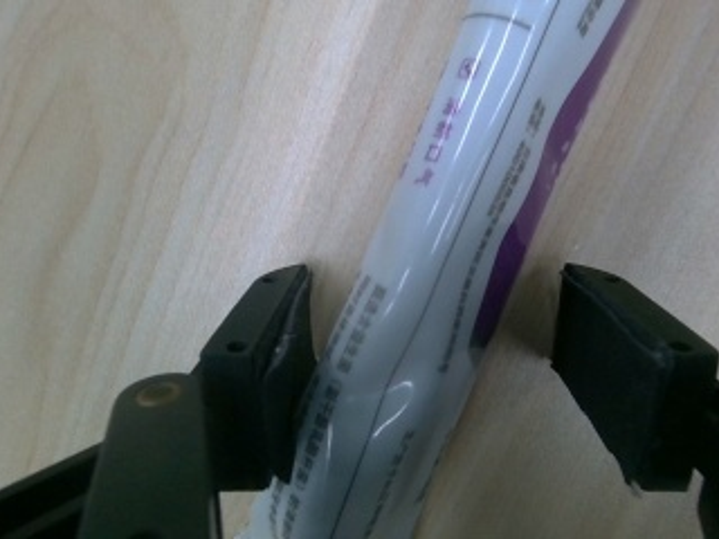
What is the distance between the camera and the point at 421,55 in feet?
0.346

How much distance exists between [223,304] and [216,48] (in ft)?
0.188

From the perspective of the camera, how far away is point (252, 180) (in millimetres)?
112

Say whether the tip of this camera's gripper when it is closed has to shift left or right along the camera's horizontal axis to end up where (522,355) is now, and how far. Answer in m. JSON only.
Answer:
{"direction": "right", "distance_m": 0.022}

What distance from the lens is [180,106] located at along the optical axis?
11.1 cm

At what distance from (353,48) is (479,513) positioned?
11.3cm

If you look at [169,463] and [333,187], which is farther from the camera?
[333,187]

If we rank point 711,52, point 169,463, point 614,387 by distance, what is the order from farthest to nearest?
point 711,52 > point 614,387 > point 169,463

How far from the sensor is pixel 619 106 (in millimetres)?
103

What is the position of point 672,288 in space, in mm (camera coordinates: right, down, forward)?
(72, 4, 107)

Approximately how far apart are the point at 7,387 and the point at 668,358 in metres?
0.141

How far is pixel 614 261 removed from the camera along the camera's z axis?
10.8 centimetres

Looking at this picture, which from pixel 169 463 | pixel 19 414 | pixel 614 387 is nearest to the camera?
pixel 169 463

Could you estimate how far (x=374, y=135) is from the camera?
10.8 centimetres

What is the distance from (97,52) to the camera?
4.36 inches

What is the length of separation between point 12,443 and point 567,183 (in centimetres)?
14.7

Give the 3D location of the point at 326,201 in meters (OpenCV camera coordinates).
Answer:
(-0.007, -0.015, 0.111)

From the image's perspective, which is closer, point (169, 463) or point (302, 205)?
point (169, 463)

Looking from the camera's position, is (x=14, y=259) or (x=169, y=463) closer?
(x=169, y=463)

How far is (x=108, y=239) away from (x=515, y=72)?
0.095 m

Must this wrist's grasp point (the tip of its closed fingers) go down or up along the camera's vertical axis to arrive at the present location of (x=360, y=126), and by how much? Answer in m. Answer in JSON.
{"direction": "up", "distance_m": 0.039}

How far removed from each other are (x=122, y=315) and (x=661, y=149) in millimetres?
129

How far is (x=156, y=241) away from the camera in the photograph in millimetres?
115

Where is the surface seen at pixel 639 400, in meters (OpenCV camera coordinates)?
(0.040, 0.019, 0.067)

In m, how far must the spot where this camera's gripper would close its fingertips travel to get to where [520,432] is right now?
0.039

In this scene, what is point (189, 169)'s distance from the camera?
11.2 centimetres

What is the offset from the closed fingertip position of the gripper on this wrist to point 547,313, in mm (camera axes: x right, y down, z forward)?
(27, 3, -2)
